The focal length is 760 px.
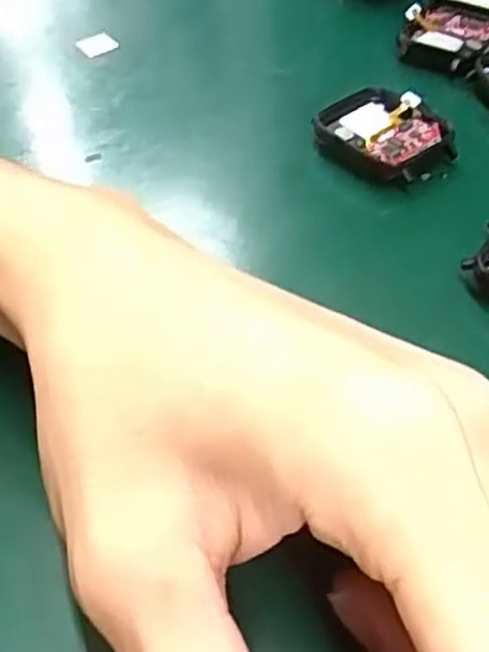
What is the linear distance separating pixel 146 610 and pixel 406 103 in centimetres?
21.8

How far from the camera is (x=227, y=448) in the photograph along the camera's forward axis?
0.427 feet

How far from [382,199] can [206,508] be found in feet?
0.569

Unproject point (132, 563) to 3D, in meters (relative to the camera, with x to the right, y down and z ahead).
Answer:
(-0.019, 0.040, 0.128)

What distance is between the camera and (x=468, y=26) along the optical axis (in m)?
0.327

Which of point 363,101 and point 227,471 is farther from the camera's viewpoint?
point 363,101

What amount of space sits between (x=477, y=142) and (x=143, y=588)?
0.229 metres

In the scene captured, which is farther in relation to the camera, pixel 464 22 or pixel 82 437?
pixel 464 22

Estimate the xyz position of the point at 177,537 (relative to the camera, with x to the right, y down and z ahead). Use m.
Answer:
(-0.012, 0.036, 0.130)

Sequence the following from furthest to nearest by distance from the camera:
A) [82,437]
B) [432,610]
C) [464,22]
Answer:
[464,22]
[82,437]
[432,610]

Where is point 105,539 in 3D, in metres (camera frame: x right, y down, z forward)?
(-0.024, 0.037, 0.131)

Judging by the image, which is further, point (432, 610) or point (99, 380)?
point (99, 380)

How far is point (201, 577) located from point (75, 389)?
43 millimetres

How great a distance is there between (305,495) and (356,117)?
0.195 meters

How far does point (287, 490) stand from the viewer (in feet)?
0.407

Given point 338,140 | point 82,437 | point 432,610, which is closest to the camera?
point 432,610

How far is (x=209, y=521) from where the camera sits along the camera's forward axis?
13.4cm

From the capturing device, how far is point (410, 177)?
26.3 cm

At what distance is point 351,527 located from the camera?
0.119 m

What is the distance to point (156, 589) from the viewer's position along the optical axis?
0.417 feet

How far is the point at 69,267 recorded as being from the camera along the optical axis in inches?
6.65

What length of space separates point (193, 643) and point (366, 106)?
216mm

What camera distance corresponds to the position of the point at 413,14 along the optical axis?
0.326 meters
